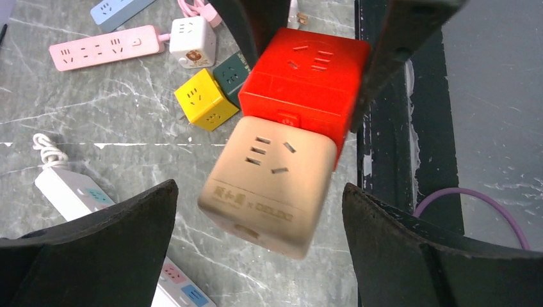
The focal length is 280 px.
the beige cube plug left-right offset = right: 0.5 centimetres
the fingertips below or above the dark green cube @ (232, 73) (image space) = below
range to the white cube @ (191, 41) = 41.4 centimetres
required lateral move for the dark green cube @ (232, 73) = left
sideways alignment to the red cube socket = right: 2.3 centimetres
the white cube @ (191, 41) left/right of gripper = left
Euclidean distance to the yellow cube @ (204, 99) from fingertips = 26.3 centimetres
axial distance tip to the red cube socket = 4.2 centimetres
